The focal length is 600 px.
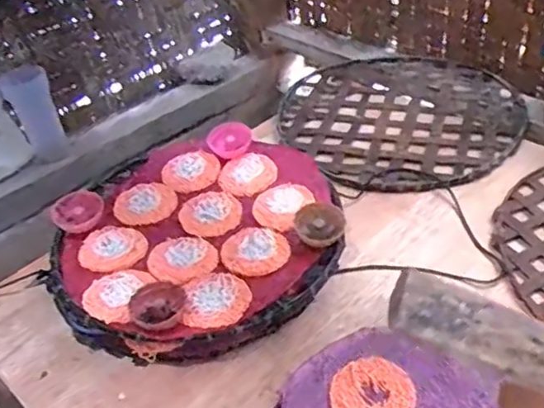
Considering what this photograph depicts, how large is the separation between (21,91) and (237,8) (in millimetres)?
558

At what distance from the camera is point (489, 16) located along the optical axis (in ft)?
3.518

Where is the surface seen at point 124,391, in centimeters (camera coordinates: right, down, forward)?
(-15.4, 19.5, 63.7)

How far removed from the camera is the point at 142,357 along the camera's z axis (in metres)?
0.659

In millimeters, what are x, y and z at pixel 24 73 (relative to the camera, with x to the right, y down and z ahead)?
(-438, -232, 1086)

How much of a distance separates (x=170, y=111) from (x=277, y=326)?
73.0 centimetres

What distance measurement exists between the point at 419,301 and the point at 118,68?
3.831 ft

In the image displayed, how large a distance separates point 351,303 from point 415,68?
624mm

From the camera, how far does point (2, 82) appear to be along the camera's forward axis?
1.070m

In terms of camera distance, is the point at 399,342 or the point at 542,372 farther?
the point at 399,342

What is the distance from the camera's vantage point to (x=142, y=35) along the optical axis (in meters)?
1.294

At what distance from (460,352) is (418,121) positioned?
79.4 cm

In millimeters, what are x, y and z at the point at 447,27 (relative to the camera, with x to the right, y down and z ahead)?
(336, -337, 1134)

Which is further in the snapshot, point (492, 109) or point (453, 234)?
point (492, 109)

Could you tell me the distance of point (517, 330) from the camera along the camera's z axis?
23.1cm

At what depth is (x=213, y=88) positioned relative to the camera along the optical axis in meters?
1.350

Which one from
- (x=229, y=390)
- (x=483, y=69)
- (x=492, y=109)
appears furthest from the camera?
(x=483, y=69)

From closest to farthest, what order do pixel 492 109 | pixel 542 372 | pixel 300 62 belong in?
1. pixel 542 372
2. pixel 492 109
3. pixel 300 62

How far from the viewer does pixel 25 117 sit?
1.155 meters

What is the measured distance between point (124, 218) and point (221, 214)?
0.412ft

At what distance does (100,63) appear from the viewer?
1246 mm

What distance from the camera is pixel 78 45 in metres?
1.186

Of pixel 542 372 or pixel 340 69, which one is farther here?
pixel 340 69
